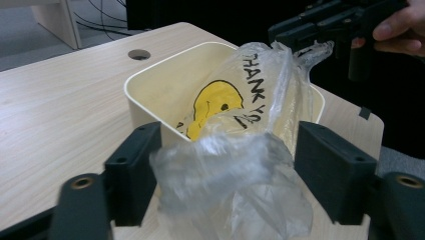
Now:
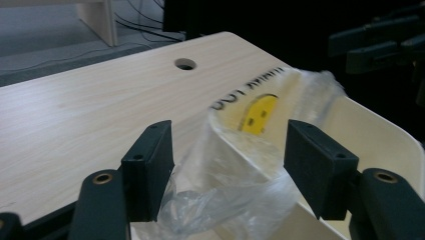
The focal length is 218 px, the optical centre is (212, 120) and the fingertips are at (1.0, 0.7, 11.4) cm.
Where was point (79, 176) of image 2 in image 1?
[27, 164]
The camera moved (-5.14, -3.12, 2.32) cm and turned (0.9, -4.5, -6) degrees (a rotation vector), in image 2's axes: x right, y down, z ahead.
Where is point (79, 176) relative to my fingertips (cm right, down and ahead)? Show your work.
In image 1: (27, 164)
Lens distortion: small
Corrected for the turn = (27, 164) rotated by (-0.9, 4.5, 6) degrees = (51, 147)
Parallax in y = 147 - 176 = -29 px
Pixels from centre = 147 - 120 = 27 px
Depth = (focal length * move down - pixels from centre * move ahead) / parallax = (218 * (-3.12) - 27 * 2.32) / (-29) = (-680.16 - 62.64) / (-29) = -742.8 / (-29) = 25.6 cm
Right of the camera = (x - centre x) * depth / focal length = (79 - 212) * 25.6 / 218 = -15.6 cm
Down from the camera = (y - centre y) * depth / focal length = (176 - 120) * 25.6 / 218 = 6.6 cm
From the fingertips = (right, down, depth) - fingertips = (-15.6, 6.6, 25.6) - (1.0, 0.7, 11.4) = (-16.6, 5.9, 14.2) cm
Would closing now pinch that exact spot? no
